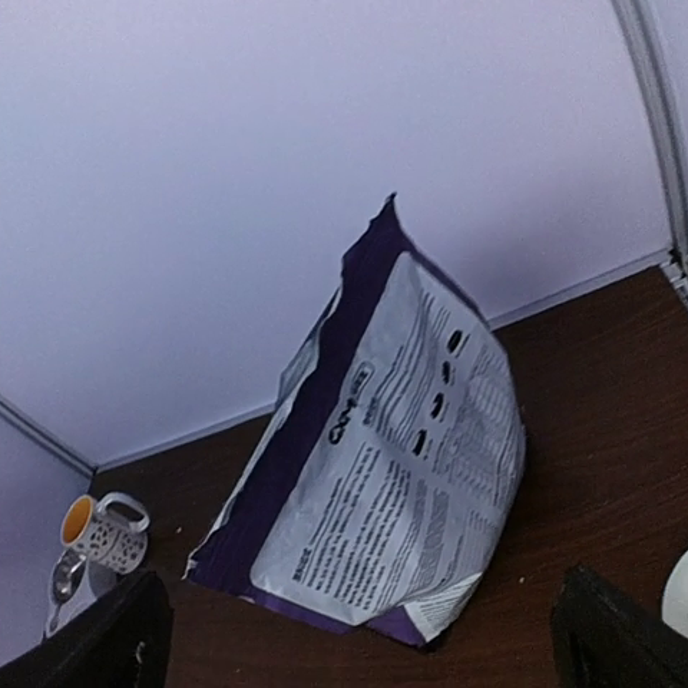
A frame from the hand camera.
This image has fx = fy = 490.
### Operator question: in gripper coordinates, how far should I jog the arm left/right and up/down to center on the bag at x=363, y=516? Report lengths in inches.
Right by 0.2 in and down by 4.6 in.

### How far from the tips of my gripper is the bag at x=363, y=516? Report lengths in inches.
About 7.3 in.

